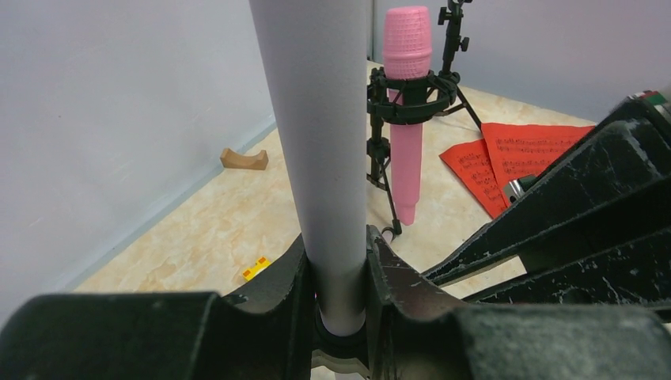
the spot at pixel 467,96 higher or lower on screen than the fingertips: higher
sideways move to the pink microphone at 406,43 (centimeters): right: 6
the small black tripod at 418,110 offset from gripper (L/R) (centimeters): right: 7
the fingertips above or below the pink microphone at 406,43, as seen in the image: below
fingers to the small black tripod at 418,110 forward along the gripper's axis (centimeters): 17
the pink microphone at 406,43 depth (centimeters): 29
